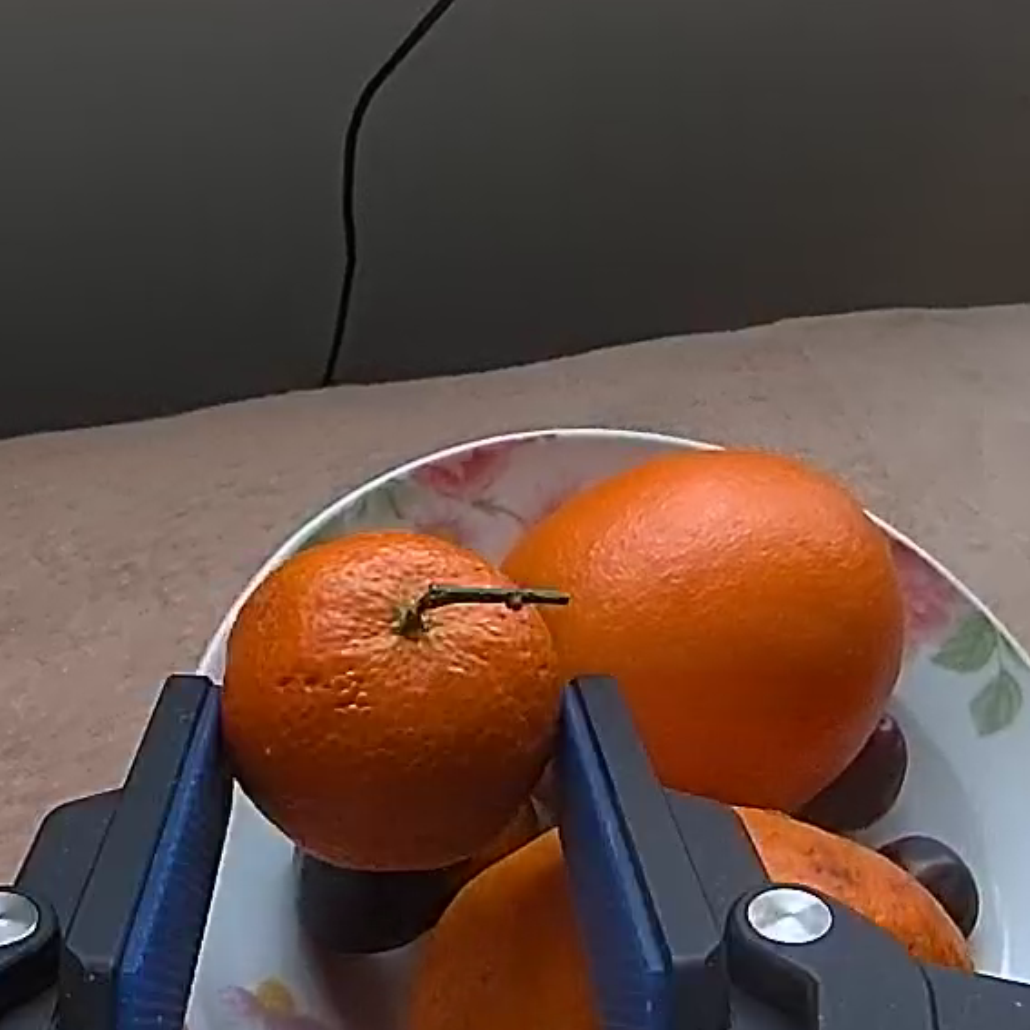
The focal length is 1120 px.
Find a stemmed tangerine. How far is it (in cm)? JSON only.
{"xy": [389, 722], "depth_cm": 10.2}
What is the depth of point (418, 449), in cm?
25.2
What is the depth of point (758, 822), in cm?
12.2
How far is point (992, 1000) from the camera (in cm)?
6.8
